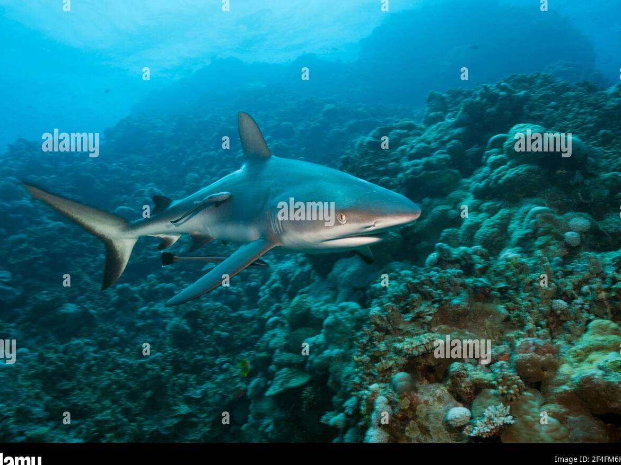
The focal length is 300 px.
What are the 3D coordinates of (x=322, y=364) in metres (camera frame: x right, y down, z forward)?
(0.16, 1.91, 4.37)

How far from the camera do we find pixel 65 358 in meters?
6.36

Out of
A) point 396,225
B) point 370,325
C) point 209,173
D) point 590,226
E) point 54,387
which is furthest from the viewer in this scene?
point 209,173

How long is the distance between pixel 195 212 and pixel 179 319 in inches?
182

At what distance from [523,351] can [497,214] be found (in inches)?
137

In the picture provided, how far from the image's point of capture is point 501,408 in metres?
2.46

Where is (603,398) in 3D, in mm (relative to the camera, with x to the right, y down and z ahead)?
(2187, 1242, 2287)

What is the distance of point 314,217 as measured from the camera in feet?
10.9

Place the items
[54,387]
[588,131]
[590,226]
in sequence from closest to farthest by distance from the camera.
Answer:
[590,226] → [54,387] → [588,131]

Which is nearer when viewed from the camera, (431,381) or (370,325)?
(431,381)

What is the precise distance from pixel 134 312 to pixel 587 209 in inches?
434

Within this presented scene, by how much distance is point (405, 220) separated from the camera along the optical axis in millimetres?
3023

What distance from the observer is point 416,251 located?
21.4 feet

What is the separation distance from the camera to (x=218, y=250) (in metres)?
11.7

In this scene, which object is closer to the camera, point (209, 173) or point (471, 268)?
point (471, 268)

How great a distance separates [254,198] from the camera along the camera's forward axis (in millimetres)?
4198

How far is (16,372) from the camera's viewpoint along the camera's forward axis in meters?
5.66

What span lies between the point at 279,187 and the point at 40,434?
5033 millimetres

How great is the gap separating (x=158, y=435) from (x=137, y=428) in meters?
0.36

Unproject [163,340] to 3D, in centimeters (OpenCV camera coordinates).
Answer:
(-364, 268, 740)

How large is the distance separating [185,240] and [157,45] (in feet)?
249

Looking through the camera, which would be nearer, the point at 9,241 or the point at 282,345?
the point at 282,345

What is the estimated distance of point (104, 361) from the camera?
256 inches
